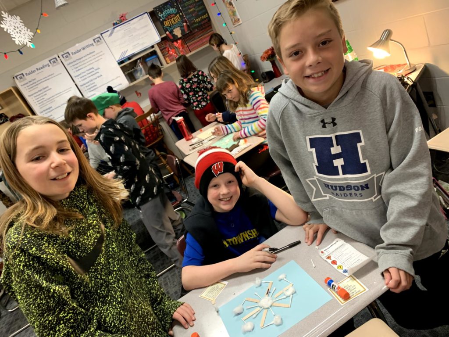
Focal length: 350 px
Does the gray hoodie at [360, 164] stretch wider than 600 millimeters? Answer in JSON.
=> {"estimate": false}
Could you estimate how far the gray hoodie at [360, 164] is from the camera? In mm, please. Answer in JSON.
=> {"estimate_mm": 972}
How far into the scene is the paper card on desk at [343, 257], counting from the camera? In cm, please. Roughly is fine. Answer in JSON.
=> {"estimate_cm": 103}
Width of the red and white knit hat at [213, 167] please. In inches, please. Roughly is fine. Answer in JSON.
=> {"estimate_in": 8}
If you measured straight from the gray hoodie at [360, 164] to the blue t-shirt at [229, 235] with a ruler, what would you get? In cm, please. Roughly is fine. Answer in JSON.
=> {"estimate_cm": 60}
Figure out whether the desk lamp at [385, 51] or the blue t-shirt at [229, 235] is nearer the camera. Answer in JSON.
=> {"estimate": "blue t-shirt"}
